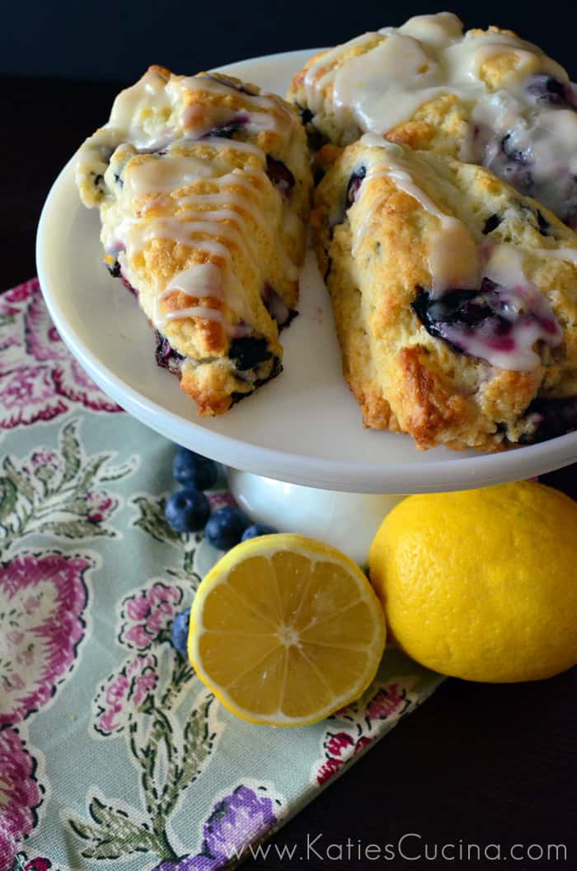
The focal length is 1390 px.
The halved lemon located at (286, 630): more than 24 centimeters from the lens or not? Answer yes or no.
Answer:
yes
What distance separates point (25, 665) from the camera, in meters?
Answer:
0.424
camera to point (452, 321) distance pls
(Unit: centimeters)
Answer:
37.4
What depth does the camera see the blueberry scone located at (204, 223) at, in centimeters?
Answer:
38.7
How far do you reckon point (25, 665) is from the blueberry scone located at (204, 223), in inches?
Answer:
5.7
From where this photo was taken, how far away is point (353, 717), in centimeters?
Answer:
40.9
